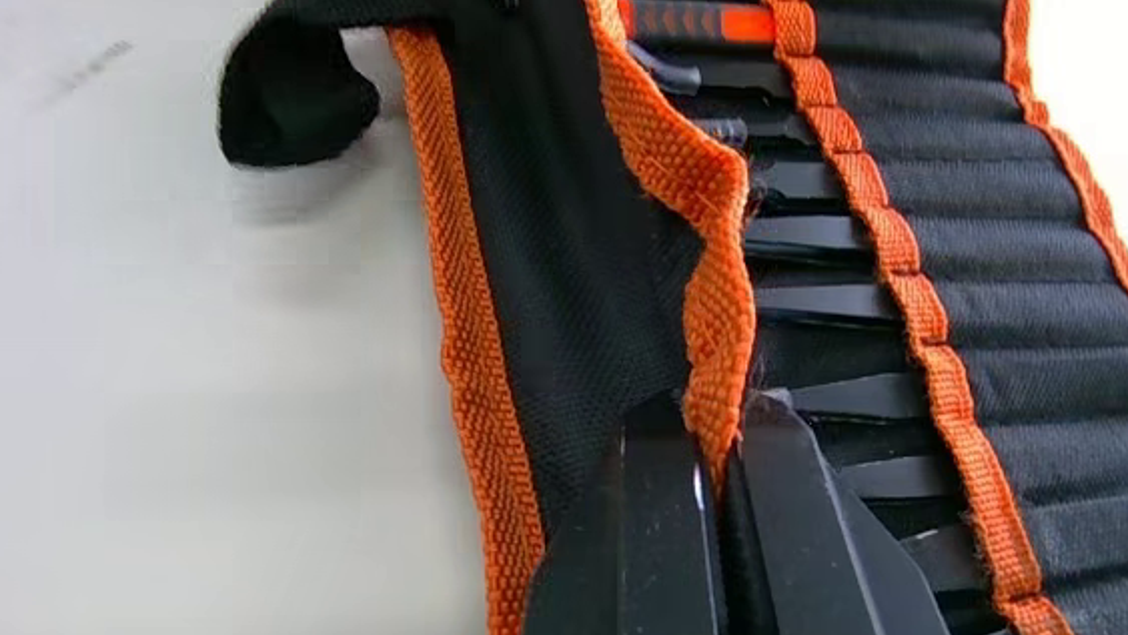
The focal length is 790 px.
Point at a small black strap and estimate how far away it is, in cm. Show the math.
Location: (299, 105)
Endpoints: (257, 21), (377, 101)
Span in the image = √((377 − 257)² + (101 − 21)²) = 144 px
Actual span ≈ 2.5 cm
Distance = focal length × actual span ÷ span in the image = 790 × 2.5 ÷ 144 = 13.7 cm
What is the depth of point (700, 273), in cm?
9.8
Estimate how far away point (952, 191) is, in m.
0.17
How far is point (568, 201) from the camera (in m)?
0.12
